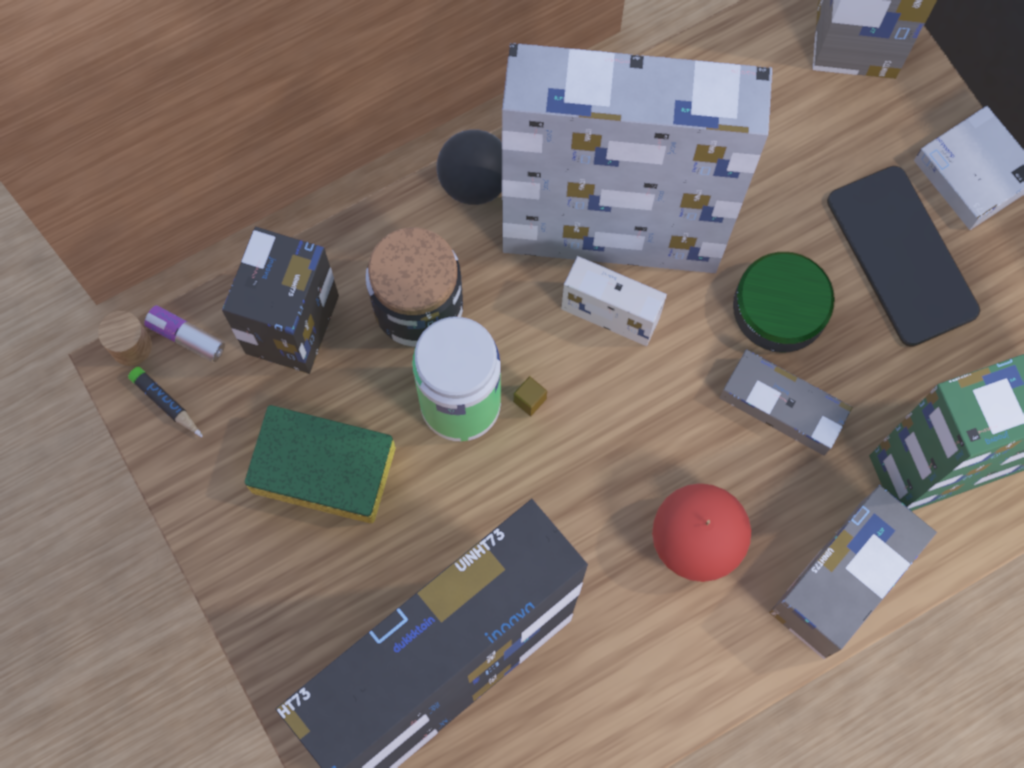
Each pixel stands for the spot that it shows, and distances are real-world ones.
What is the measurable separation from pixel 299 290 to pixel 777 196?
45.1 centimetres

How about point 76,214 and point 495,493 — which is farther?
point 76,214

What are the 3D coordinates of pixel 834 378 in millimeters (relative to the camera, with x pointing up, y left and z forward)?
(5, -283, 1385)

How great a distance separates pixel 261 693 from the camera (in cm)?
130.8

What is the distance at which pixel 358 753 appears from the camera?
3.321 ft

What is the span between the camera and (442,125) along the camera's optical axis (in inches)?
90.03

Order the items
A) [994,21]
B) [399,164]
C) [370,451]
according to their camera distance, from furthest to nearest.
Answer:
[399,164], [994,21], [370,451]

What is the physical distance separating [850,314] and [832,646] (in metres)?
0.309

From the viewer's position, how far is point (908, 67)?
1468mm

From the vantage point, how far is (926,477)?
1.239 m

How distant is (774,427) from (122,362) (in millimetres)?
570

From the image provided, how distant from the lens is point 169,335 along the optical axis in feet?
4.514

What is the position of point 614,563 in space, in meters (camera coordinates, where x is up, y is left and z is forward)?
(-0.152, -0.087, 1.339)

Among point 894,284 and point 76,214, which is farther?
point 76,214

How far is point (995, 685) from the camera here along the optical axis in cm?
207.1

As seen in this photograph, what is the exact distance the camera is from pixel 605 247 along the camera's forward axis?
137.7cm

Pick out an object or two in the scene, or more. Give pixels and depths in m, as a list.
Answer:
- jar (413, 283): 1.305 m
- marker (162, 399): 1.363 m

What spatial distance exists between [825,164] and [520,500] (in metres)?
0.419
